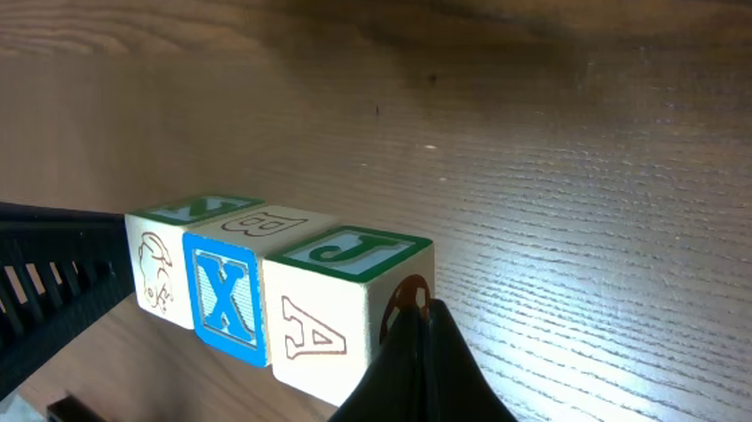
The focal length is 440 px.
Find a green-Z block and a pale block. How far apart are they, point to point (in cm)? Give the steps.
Green-Z block: pixel (351, 253), depth ≈ 9.9 cm
Pale block: pixel (156, 225), depth ≈ 11.7 cm
Offset in the image plane ≈ 5.6 cm
Depth offset = 11.7 - 9.9 = 1.8 cm
Straight-line distance = sqrt(offset in the image plane^2 + depth offset^2) = sqrt(5.6^2 + 1.8^2) = 5.9 cm
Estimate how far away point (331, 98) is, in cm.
25.5
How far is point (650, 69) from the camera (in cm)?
17.2
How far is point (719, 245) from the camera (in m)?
0.167
